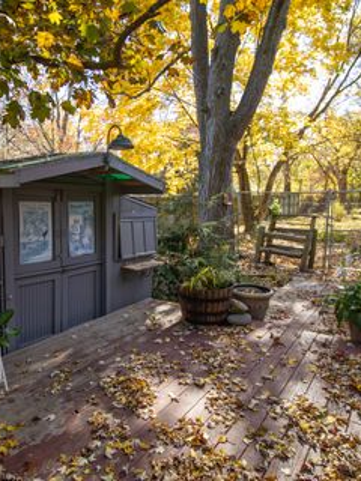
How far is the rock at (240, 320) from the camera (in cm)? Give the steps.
Edge pixels: (226, 320), (251, 318)
Real span ≈ 31.5 cm
Apparent span = √((251 − 226)² + (320 − 318)²) = 25 px
Focal length ≈ 340 px
Depth = focal length × real span / apparent span = 340 × 31.5 / 25 = 428.4 cm
